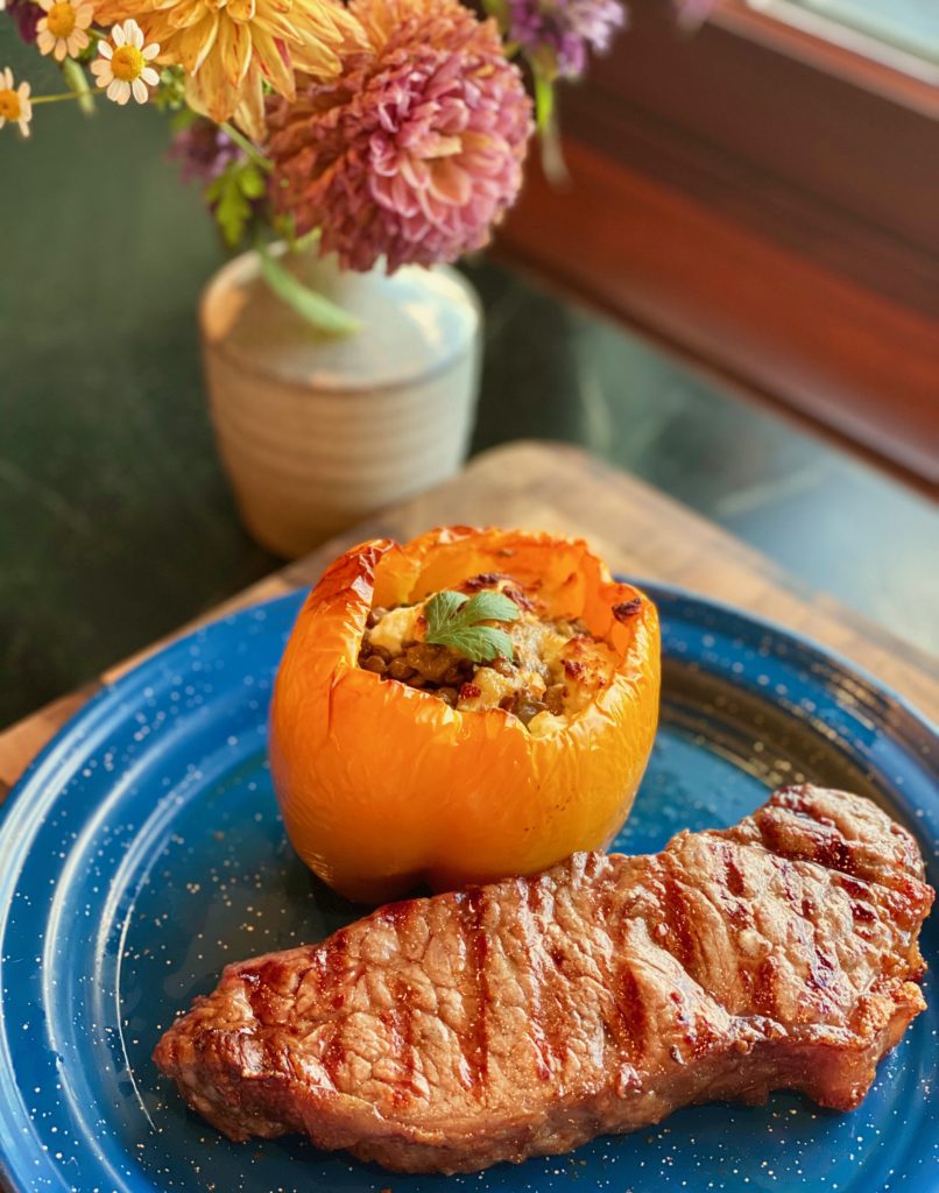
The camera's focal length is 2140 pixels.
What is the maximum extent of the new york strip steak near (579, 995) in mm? 189 mm
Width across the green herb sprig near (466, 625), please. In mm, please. 23 mm
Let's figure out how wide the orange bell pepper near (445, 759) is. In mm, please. 94 mm
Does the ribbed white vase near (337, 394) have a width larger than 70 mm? yes
